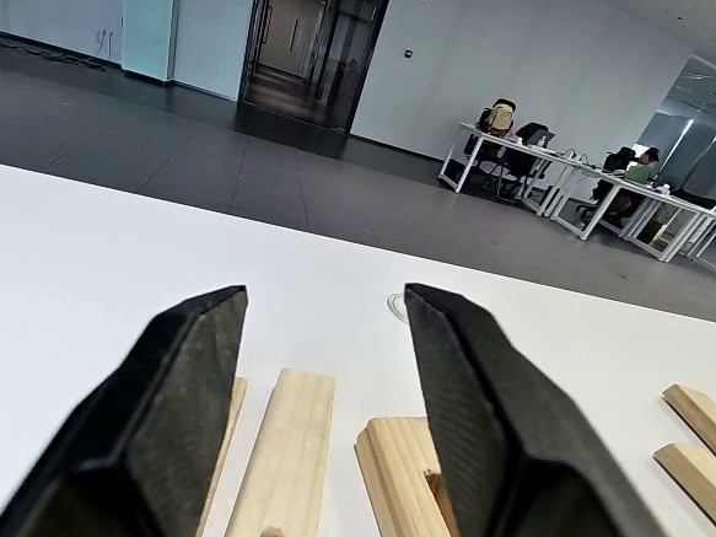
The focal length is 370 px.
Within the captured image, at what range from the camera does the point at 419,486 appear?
0.596 feet

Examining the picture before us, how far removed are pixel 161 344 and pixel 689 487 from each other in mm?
389

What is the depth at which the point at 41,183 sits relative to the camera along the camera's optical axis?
390 millimetres

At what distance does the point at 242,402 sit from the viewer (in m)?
0.217

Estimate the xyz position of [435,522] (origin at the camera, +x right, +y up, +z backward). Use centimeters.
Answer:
(3.6, -11.8, -16.7)

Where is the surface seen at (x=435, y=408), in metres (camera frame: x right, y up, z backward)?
(0.016, -0.029, -0.077)

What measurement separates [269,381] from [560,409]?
224 mm

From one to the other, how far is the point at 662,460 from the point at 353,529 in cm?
27.9

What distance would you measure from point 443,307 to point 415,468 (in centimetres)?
15.0

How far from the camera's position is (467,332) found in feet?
0.224

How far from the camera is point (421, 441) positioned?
208 millimetres

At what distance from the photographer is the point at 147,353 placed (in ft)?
0.205

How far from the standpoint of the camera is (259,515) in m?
0.157

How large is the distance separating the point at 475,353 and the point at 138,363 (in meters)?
0.057

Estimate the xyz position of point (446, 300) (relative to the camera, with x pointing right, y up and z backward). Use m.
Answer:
(0.019, -0.007, -0.081)

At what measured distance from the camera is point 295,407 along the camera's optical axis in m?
0.216

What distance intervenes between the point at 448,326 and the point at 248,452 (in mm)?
178

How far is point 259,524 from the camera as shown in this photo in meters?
0.154
